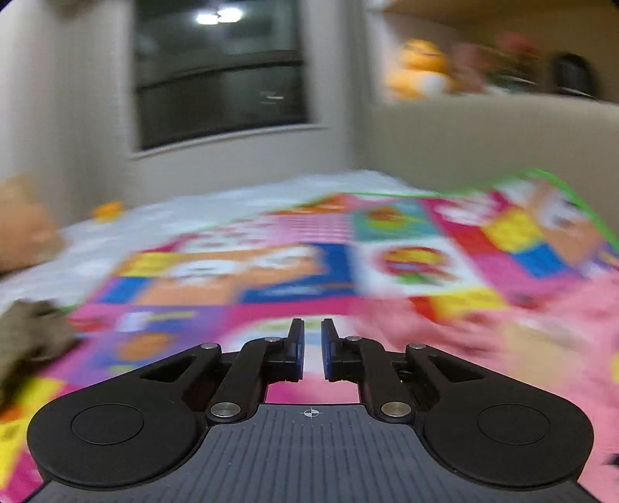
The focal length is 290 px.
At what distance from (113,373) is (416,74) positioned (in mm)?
1479

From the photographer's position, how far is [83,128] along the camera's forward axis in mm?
1486

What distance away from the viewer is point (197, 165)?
195.0 cm

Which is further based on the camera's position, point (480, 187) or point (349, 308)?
point (480, 187)

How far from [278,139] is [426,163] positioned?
1380mm

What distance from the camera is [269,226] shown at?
2.231 feet

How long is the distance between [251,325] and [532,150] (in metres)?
0.672

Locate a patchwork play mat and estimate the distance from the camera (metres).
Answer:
(294, 271), 0.478 metres

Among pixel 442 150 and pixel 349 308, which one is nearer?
pixel 349 308

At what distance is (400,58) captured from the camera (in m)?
1.165

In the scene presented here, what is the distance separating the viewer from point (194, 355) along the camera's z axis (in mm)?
84

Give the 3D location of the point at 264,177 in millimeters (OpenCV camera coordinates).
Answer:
(-348, -573, 2098)

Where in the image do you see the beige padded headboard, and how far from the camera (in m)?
(484,139), 0.634 m

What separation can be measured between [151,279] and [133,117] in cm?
189.8

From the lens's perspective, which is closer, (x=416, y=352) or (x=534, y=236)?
(x=416, y=352)

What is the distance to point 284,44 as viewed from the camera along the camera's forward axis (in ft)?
5.890

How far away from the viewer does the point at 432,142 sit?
87.1cm

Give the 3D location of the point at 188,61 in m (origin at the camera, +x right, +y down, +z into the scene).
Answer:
(-0.926, -1.463, 1.699)

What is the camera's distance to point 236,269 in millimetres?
508
